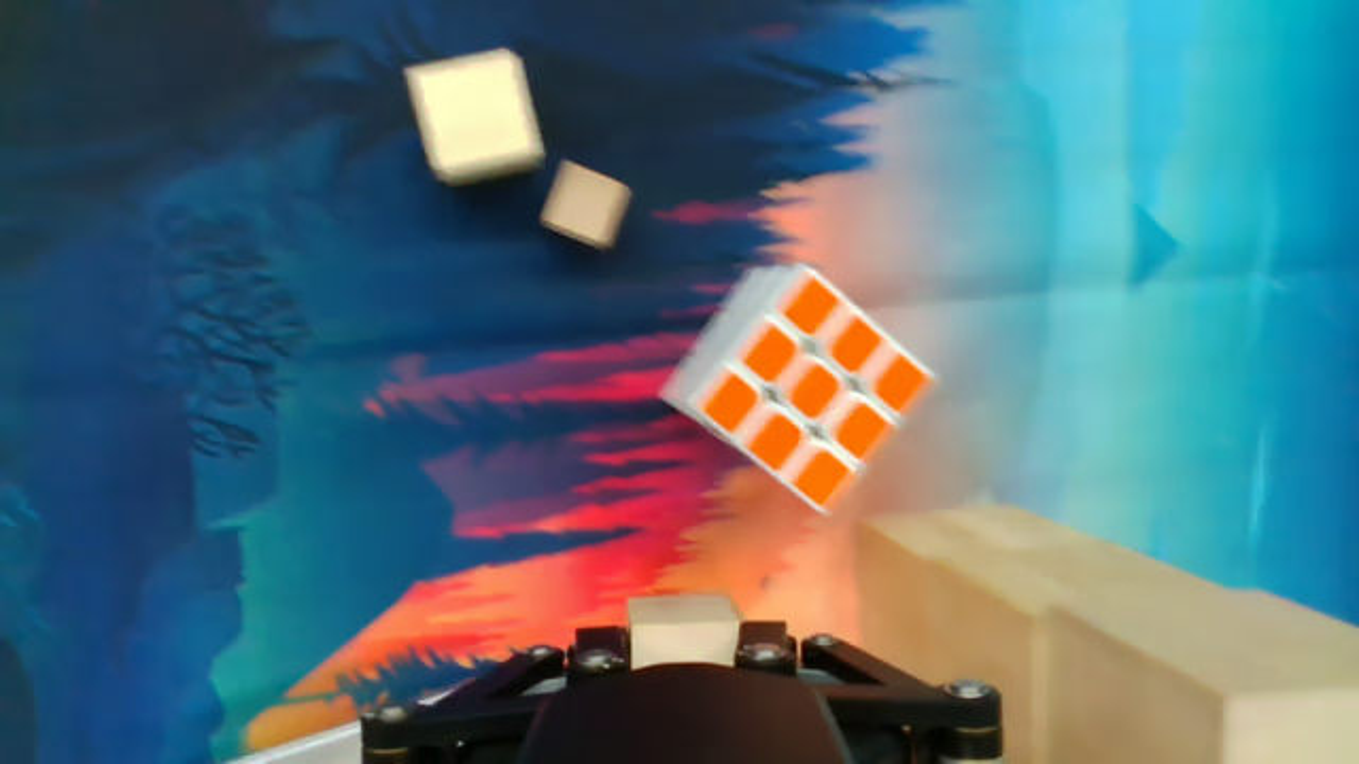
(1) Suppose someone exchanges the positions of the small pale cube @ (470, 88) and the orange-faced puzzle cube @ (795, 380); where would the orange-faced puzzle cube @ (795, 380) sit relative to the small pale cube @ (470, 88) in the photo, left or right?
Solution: left
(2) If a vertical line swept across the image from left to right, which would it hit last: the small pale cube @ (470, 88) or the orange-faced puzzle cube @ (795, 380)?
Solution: the orange-faced puzzle cube
